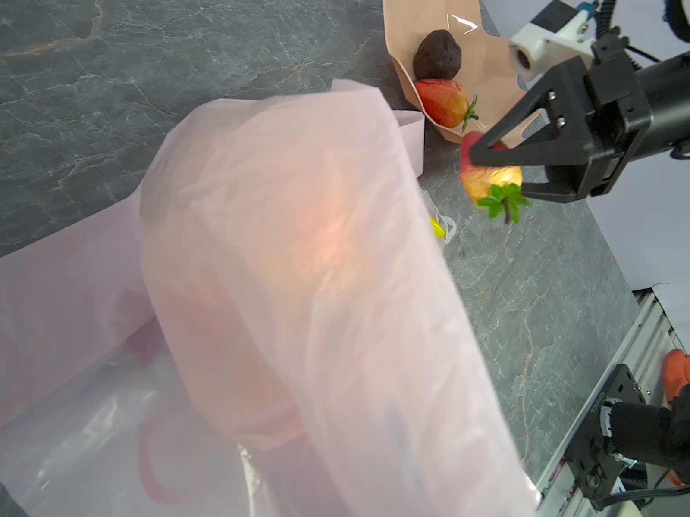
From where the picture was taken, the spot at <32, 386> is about 8 in away.
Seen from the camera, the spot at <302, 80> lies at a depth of 13 in.
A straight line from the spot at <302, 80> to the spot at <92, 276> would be 10 in long.
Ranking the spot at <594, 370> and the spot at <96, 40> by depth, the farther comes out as the spot at <594, 370>.
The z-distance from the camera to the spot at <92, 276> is 9 in.
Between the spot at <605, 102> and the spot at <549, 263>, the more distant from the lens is the spot at <549, 263>.
